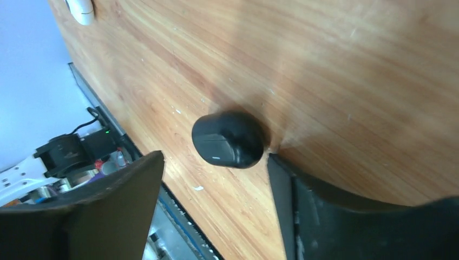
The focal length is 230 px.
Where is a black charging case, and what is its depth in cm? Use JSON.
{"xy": [228, 135], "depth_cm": 14.0}
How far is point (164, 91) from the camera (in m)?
0.236
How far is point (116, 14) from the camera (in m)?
0.247
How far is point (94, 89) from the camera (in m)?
0.540
